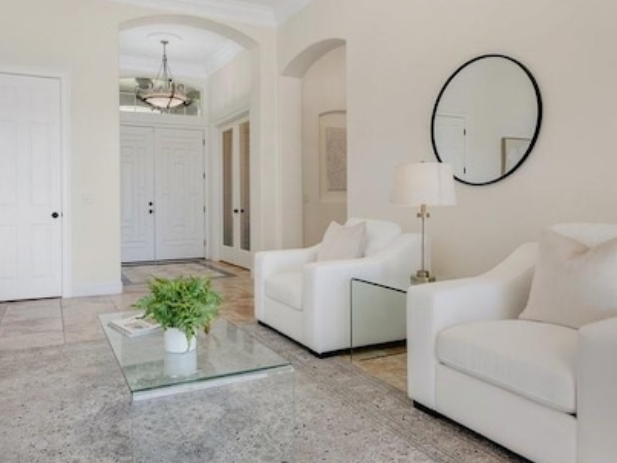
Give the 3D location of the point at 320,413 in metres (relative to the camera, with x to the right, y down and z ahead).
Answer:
(0.06, 0.85, 2.47)

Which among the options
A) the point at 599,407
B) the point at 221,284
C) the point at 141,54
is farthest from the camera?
the point at 141,54

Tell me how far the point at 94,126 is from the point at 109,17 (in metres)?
1.13

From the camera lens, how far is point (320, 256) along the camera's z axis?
155 inches

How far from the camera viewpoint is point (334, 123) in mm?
6880

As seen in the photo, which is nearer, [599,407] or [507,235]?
[599,407]

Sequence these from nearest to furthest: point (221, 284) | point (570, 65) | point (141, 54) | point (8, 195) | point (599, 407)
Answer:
point (599, 407) < point (570, 65) < point (8, 195) < point (221, 284) < point (141, 54)

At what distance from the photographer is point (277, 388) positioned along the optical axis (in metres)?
2.85

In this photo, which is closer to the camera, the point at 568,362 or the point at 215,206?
the point at 568,362

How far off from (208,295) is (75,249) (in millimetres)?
3749

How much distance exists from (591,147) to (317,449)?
2075 mm

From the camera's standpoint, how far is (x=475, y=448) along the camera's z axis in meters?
2.12

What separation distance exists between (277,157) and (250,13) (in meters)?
1.66

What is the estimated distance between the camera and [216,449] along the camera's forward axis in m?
2.13

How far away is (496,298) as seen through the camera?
2495 mm

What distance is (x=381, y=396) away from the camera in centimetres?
268

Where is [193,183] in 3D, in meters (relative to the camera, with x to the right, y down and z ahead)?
(-1.89, -0.79, 8.66)

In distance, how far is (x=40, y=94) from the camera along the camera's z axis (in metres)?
5.19

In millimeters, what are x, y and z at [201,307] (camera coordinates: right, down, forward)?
(-436, 307, 2141)

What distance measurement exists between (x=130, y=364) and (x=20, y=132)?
405 cm

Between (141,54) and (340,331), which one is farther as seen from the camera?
(141,54)

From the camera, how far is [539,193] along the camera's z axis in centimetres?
309

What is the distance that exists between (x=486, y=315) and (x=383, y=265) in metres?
1.05
